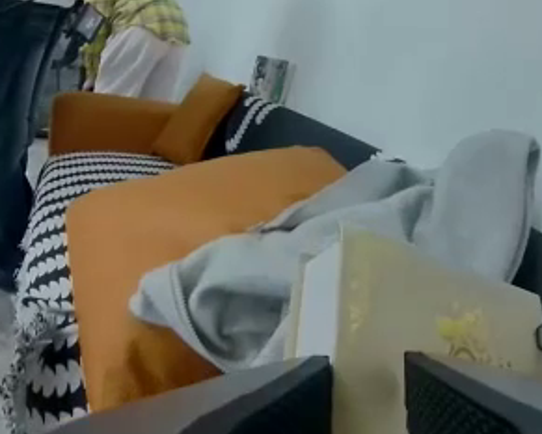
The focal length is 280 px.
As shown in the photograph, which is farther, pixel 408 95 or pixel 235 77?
pixel 235 77

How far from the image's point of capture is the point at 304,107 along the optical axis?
2.760 ft

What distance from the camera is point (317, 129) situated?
2.491ft

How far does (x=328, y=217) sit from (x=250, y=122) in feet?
2.425

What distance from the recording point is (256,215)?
40.8 centimetres

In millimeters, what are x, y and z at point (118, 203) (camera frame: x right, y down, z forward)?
(-236, -19, 438)

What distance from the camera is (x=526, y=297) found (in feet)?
0.480

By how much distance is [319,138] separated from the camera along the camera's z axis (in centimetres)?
74.3

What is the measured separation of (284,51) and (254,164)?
628mm

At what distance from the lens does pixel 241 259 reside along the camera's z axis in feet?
0.885

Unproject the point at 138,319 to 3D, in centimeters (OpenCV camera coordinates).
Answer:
(-13.6, 10.0, 28.0)

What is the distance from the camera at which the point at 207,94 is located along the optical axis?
0.985 m

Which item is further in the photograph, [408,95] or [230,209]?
[408,95]

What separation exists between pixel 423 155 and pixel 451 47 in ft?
0.831

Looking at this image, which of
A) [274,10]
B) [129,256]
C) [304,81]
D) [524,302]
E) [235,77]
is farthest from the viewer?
[235,77]

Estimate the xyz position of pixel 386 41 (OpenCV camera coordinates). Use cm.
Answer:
(26.3, -44.8, 59.2)

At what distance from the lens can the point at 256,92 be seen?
3.337 ft

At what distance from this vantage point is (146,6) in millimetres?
1023

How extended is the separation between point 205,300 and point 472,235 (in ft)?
0.953

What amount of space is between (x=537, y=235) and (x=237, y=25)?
4.655ft

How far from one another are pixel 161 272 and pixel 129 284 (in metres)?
0.078

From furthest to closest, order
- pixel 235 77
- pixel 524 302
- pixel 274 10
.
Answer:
pixel 235 77, pixel 274 10, pixel 524 302

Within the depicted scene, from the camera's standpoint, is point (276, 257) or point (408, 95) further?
point (408, 95)
